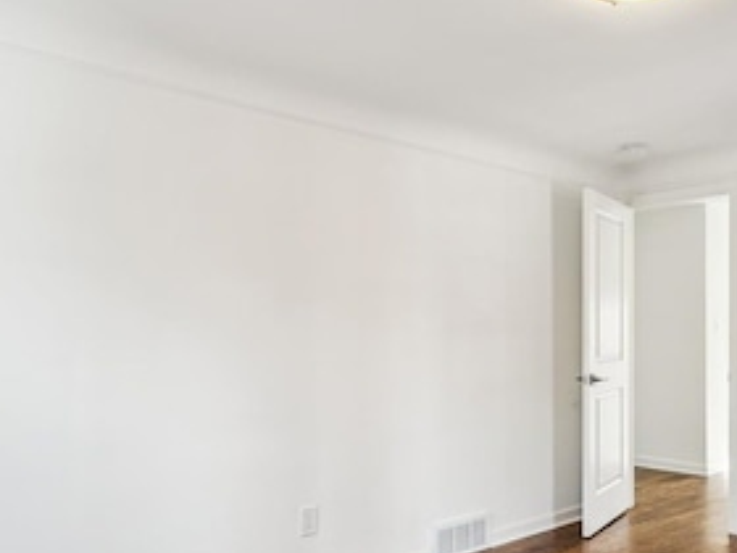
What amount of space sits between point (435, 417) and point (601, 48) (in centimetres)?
204

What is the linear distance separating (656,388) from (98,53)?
5.08 m

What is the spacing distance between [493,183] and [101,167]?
6.97 feet

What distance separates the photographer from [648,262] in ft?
20.3

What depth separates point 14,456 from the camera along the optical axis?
105 inches

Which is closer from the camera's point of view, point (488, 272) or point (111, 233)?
point (111, 233)

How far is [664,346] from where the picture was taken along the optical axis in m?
5.99

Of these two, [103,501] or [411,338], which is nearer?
[103,501]

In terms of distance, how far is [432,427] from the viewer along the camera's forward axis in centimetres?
376

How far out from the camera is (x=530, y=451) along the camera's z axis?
419 cm

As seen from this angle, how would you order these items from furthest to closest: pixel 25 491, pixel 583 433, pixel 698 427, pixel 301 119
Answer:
pixel 698 427 → pixel 583 433 → pixel 301 119 → pixel 25 491

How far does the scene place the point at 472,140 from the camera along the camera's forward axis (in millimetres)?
3963

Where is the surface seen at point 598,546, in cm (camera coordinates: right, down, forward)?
(135, 158, 382)

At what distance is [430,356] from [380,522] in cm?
90

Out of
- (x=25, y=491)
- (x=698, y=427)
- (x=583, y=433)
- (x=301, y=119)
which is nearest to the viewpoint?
(x=25, y=491)

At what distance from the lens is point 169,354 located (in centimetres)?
299

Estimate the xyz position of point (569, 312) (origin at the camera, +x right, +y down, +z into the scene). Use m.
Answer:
(1.35, 0.24, 4.48)

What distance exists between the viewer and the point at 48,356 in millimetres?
2741

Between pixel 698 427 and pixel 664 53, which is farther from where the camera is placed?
pixel 698 427

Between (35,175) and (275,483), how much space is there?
1.55 meters

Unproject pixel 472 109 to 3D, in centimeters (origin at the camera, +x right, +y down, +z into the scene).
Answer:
(54, -82, 354)

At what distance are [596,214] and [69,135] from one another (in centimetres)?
278

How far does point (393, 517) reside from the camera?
3.56m
